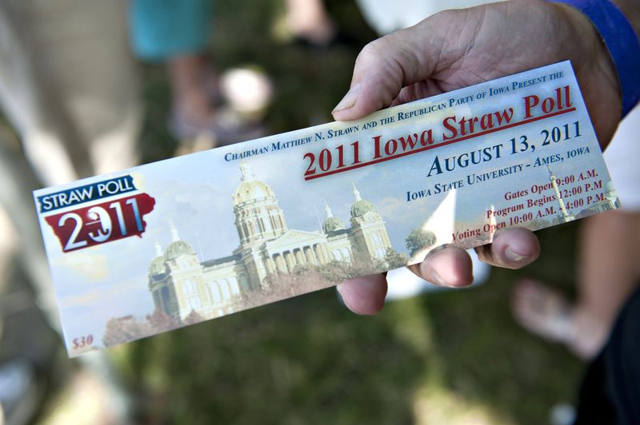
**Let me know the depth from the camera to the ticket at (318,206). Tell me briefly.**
I'd say 22.4 cm.

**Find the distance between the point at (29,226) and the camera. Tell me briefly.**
28.3 cm, roughly.

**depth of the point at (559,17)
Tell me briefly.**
It's roughly 25.4 cm from the lens.

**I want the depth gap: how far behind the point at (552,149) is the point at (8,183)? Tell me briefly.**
It's 3.8 cm farther away.

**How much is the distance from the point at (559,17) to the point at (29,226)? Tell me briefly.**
Looks like 24.4 cm.

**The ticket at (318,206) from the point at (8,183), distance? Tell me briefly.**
It comes to 14.0 cm.

